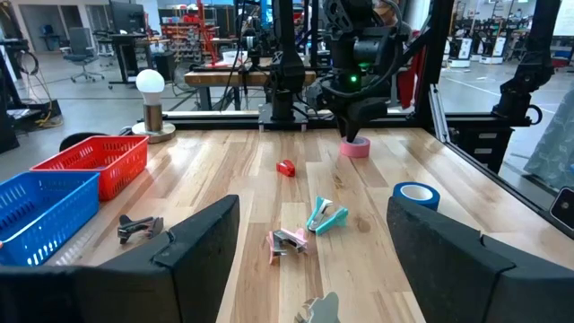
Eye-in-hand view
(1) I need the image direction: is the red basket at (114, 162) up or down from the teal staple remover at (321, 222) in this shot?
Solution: up
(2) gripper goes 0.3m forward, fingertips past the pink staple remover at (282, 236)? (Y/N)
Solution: Y
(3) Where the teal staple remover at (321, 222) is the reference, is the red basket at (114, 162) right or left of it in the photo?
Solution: left
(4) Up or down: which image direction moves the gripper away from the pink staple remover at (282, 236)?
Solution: up
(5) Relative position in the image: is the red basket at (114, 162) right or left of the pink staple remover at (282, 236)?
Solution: left
